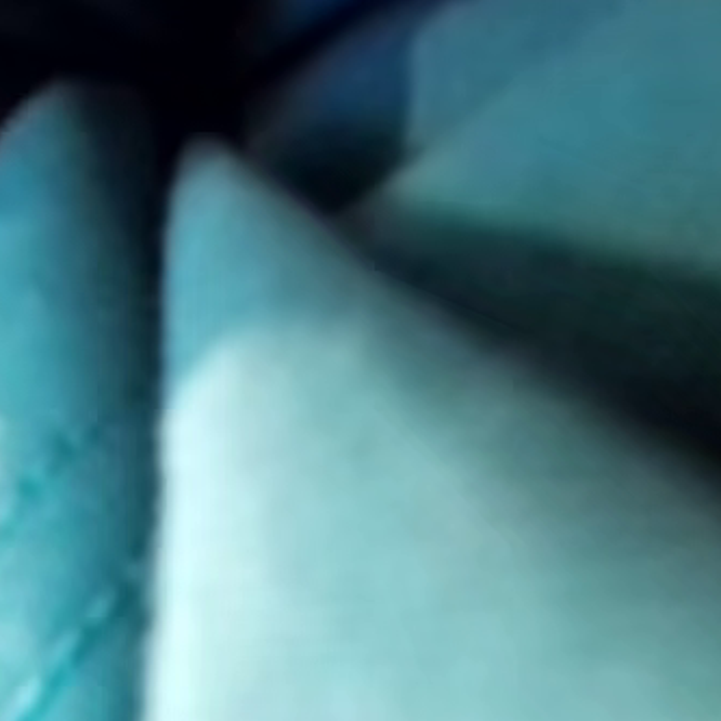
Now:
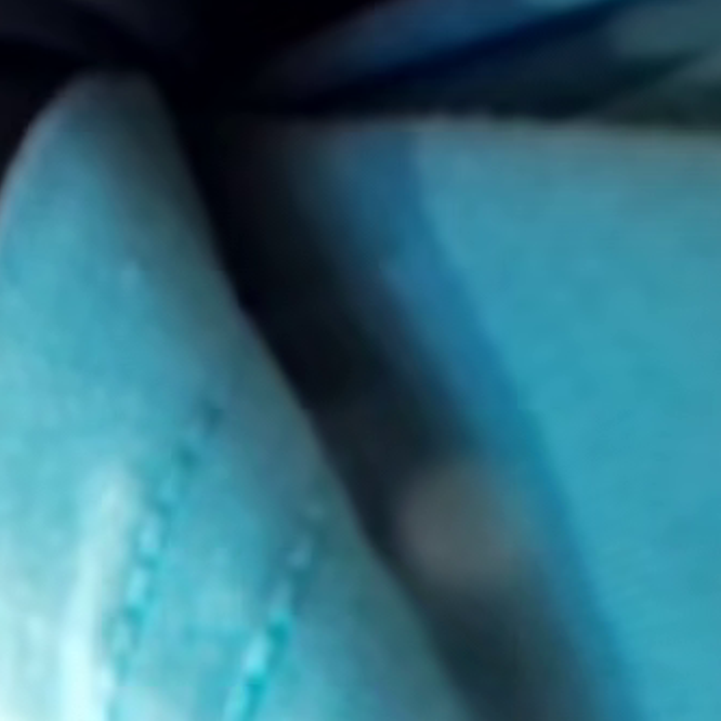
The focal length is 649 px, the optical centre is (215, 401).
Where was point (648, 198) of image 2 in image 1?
out of view
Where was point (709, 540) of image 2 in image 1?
out of view
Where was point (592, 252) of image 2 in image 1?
out of view
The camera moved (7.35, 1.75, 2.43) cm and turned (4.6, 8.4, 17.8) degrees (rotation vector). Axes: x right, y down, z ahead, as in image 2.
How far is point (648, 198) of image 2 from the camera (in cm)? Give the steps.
Same point in image 1: out of view, so can't triangulate
Depth by eye ≈ 4.1 cm
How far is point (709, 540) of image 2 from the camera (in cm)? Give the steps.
Same point in image 1: out of view, so can't triangulate
Depth by eye ≈ 4.0 cm
